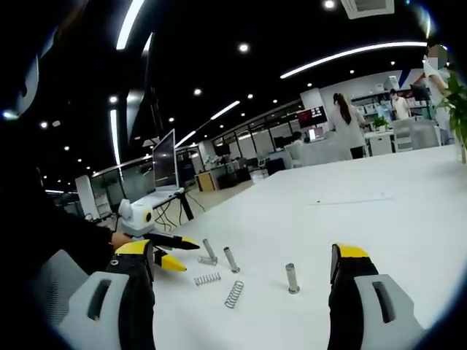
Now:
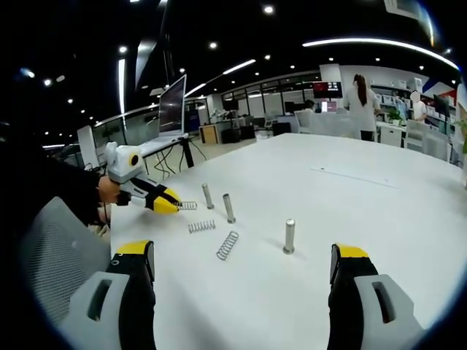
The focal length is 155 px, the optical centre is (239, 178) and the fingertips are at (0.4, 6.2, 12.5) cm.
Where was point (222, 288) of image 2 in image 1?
[234, 332]
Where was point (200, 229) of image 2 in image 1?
[206, 281]
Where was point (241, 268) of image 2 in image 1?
[249, 313]
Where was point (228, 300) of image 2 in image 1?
[240, 342]
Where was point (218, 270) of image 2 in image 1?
[228, 317]
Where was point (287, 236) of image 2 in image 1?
[290, 279]
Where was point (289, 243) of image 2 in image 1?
[293, 284]
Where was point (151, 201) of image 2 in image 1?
[159, 257]
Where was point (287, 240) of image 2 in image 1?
[291, 282]
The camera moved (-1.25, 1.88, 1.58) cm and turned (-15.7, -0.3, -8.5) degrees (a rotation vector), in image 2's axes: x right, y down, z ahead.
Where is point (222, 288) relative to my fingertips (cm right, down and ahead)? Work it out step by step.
In image 1: (234, 332)
Lens distortion: too large to triangulate
Estimated depth: about 16.0 cm
Right of the camera: about -2.1 cm
Down from the camera: about 14.0 cm
From the fingertips = (right, down, depth) - fingertips = (-2.1, 14.0, 16.0) - (0.4, 6.2, 12.5) = (-2.5, 7.8, 3.5) cm
Between the fingers? no
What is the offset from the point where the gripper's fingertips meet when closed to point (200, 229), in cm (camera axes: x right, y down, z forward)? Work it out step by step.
In image 1: (206, 281)
Lens distortion: too large to triangulate
Estimated depth: about 27.8 cm
Right of the camera: about -7.5 cm
Down from the camera: about 9.7 cm
From the fingertips = (right, down, depth) - fingertips = (-7.5, 9.7, 27.8) - (0.4, 6.2, 12.5) = (-7.9, 3.5, 15.3) cm
Between the fingers? no
